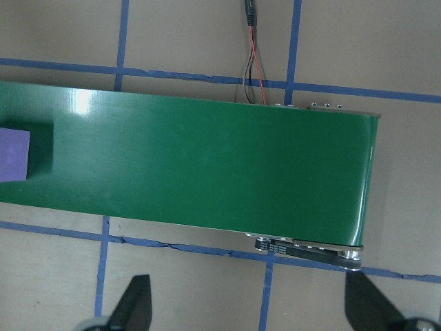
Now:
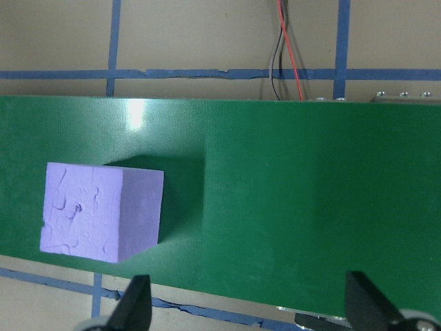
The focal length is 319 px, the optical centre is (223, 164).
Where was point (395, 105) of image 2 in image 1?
[320, 112]
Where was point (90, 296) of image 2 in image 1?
[99, 242]
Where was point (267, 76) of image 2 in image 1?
[241, 82]
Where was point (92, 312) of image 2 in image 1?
[101, 254]
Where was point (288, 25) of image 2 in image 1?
[256, 48]
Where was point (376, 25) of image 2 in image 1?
[314, 55]
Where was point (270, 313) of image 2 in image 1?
[237, 245]
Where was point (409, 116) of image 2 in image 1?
[328, 120]
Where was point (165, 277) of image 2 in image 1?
[172, 219]
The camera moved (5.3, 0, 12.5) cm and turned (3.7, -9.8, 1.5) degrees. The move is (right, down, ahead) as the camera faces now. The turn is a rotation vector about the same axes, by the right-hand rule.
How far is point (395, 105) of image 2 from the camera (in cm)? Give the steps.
In image 1: (320, 112)
Lens distortion: small
With the camera's turn undone = (320, 112) rotated by (-3.7, 9.8, -1.5) degrees = (381, 127)
Parallax in y = 127 − 105 = 22 px
Pixels from centre = 127 − 164 = -37 px
Depth = (focal length × move down − pixels from centre × move ahead) ÷ parallax = (319 × 0 − (-37) × 12.5) ÷ 22 = (0 − (-462.5)) ÷ 22 = 462.5 ÷ 22 = 21.0 cm
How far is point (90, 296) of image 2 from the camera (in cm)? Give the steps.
In image 1: (99, 242)
Lens distortion: small
With the camera's turn undone = (99, 242) rotated by (-3.7, 9.8, -1.5) degrees = (159, 262)
Parallax in x = 159 − 90 = 69 px
Pixels from centre = 159 − 223 = -64 px
Depth = (focal length × move right − pixels from centre × move ahead) ÷ parallax = (319 × 5.3 − (-64) × 12.5) ÷ 69 = (1690.7 − (-800)) ÷ 69 = 2490.7 ÷ 69 = 36.1 cm
